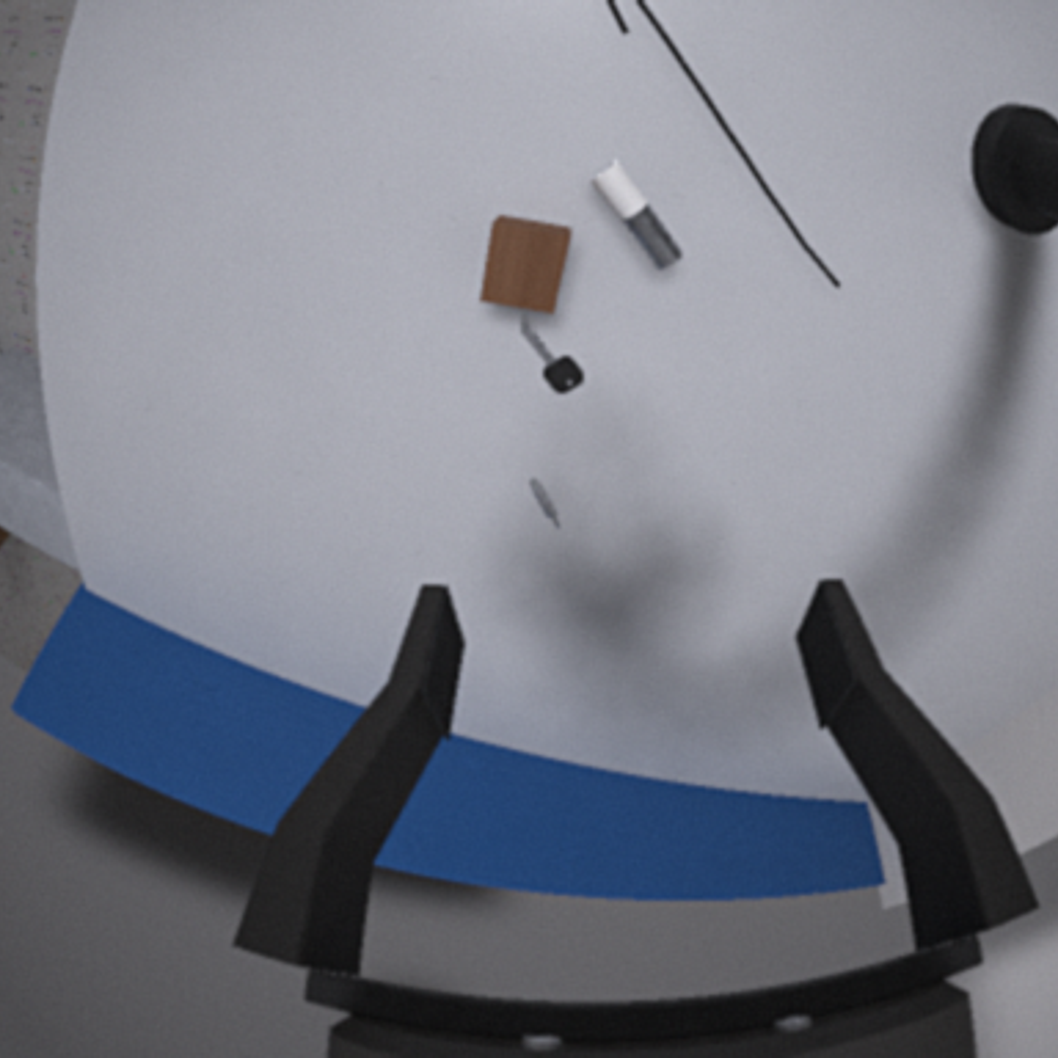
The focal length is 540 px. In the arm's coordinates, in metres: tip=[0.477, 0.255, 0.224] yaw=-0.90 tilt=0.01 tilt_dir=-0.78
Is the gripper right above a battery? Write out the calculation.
Battery: pixel (637, 216)
Spot straight below the gripper: (603, 293)
Gap right in the picture ~ 0.018 m
Gap up in the picture ~ 0.052 m
Picture right, in the arm's axes = (cos(yaw), sin(yaw)) = (cos(-0.90), sin(-0.90)) = (0.622, -0.783)
Picture up, in the arm's axes = (-sin(yaw), cos(yaw)) = (0.783, 0.622)
Move = gap right * picture right + gap up * picture up = 0.018 * (0.622, -0.783) + 0.052 * (0.783, 0.622) = (0.052, 0.018) m
Goal = tip + move = (0.477, 0.255) + (0.052, 0.018) = (0.529, 0.273) m
Length of the move = sqrt(0.052**2 + 0.018**2) = 0.055 m
Lined up (within 0.02 m)? 0.055 >= 0.02, so no
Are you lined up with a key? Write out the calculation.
Key: pixel (555, 367)
Spot straight below the gripper: (603, 293)
Gap right in the picture ~ -0.030 m
Gap up in the picture ~ -0.048 m
Picture right, in the arm's axes = (cos(yaw), sin(yaw)) = (cos(-0.90), sin(-0.90)) = (0.622, -0.783)
Picture up, in the arm's axes = (-sin(yaw), cos(yaw)) = (0.783, 0.622)
Move = gap right * picture right + gap up * picture up = -0.030 * (0.622, -0.783) + (-0.048) * (0.783, 0.622) = (-0.056, -0.006) m
Goal = tip + move = (0.477, 0.255) + (-0.056, -0.006) = (0.421, 0.249) m
Length of the move = sqrt((-0.056)**2 + (-0.006)**2) = 0.056 m
Lined up (within 0.02 m)? 0.056 >= 0.02, so no
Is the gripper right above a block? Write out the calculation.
Block: pixel (524, 263)
Spot straight below the gripper: (603, 293)
Gap right in the picture ~ -0.042 m
Gap up in the picture ~ 0.029 m
Picture right, in the arm's axes = (cos(yaw), sin(yaw)) = (cos(-0.90), sin(-0.90)) = (0.622, -0.783)
Picture up, in the arm's axes = (-sin(yaw), cos(yaw)) = (0.783, 0.622)
Move = gap right * picture right + gap up * picture up = -0.042 * (0.622, -0.783) + 0.029 * (0.783, 0.622) = (-0.003, 0.051) m
Goal = tip + move = (0.477, 0.255) + (-0.003, 0.051) = (0.474, 0.306) m
Length of the move = sqrt((-0.003)**2 + 0.051**2) = 0.051 m
Lined up (within 0.02 m)? 0.051 >= 0.02, so no
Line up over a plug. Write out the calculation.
Plug: pixel (544, 500)
Spot straight below the gripper: (603, 293)
Gap right in the picture ~ -0.044 m
Gap up in the picture ~ -0.153 m
Picture right, in the arm's axes = (cos(yaw), sin(yaw)) = (cos(-0.90), sin(-0.90)) = (0.622, -0.783)
Picture up, in the arm's axes = (-sin(yaw), cos(yaw)) = (0.783, 0.622)
Move = gap right * picture right + gap up * picture up = -0.044 * (0.622, -0.783) + (-0.153) * (0.783, 0.622) = (-0.147, -0.061) m
Goal = tip + move = (0.477, 0.255) + (-0.147, -0.061) = (0.330, 0.194) m
Length of the move = sqrt((-0.147)**2 + (-0.061)**2) = 0.159 m
Lined up already (within 0.02 m)? 0.159 >= 0.02, so no
